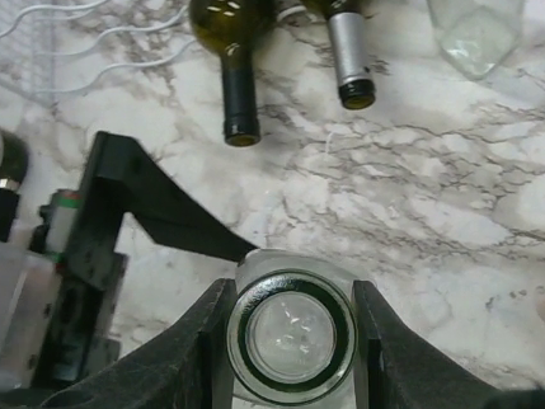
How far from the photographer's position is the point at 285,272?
120mm

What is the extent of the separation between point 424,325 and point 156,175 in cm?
23.8

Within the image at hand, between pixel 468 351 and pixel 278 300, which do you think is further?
pixel 468 351

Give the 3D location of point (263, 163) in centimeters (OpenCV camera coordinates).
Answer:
(-0.6, -3.5, 47.6)

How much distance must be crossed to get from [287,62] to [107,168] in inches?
11.55

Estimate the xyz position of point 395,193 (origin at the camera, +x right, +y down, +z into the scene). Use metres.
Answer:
(0.097, -0.008, 0.426)

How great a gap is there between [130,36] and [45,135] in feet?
0.431

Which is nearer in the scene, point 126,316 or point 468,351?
point 468,351

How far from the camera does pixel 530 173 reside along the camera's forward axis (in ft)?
1.283

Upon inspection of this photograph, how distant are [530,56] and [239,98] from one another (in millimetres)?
227

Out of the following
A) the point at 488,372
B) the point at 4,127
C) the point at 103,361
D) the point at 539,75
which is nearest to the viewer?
the point at 103,361

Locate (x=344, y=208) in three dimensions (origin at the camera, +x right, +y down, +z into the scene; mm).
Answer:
(59, 4, 439)

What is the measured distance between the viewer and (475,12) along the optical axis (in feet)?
1.163

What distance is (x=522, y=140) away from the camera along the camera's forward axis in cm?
39.8

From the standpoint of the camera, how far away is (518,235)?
0.384 meters

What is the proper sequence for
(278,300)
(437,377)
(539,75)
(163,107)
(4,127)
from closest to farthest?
(437,377)
(278,300)
(539,75)
(163,107)
(4,127)

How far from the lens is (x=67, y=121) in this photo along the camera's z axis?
569 mm

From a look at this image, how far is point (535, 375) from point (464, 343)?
0.051 metres

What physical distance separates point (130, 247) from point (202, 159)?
10.2 centimetres

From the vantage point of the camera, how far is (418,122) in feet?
1.418

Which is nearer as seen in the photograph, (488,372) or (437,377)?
(437,377)

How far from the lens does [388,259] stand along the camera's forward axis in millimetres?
416

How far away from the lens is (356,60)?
405 mm
